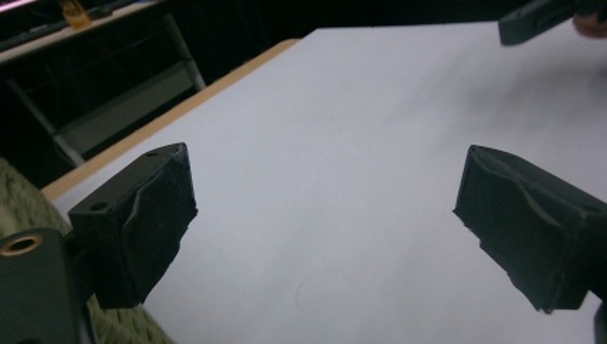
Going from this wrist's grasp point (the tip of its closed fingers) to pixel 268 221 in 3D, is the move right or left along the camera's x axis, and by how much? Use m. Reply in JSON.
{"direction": "left", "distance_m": 0.038}

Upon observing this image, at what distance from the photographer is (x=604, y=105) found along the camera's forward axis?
0.852 ft

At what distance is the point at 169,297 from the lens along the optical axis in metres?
0.215

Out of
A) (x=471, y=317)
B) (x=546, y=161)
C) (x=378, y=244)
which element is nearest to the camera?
(x=471, y=317)

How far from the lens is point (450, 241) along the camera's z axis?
19.6cm

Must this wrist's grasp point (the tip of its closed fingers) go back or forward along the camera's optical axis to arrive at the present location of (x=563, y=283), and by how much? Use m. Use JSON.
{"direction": "back", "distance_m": 0.048}

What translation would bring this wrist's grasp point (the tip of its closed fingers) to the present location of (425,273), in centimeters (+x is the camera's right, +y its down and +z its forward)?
(6.3, 5.4, 7.1)

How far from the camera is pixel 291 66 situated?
509mm

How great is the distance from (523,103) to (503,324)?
0.222m

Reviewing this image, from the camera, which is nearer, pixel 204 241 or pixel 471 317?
pixel 471 317

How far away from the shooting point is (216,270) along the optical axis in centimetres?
22.3

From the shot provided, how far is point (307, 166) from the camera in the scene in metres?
0.290

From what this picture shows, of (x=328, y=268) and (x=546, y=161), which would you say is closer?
(x=328, y=268)

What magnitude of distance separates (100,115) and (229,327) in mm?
1672

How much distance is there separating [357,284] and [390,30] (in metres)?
0.484

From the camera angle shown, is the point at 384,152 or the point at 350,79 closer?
the point at 384,152

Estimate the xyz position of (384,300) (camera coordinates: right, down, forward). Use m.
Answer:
(0.047, 0.074, 0.177)

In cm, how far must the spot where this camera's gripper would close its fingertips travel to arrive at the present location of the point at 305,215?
13.4

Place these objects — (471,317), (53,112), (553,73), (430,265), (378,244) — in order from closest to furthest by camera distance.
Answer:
(471,317)
(430,265)
(378,244)
(553,73)
(53,112)

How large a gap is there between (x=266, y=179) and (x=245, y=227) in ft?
0.185

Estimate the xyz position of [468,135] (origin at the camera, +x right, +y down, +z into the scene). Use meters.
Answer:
(0.146, -0.031, 0.271)

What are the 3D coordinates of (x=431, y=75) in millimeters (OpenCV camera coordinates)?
(157, -116, 374)

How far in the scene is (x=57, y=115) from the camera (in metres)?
1.409

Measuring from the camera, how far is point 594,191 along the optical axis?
0.198 metres

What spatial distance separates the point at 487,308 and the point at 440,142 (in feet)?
0.494

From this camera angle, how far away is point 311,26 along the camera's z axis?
1.191m

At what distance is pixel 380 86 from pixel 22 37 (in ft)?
4.764
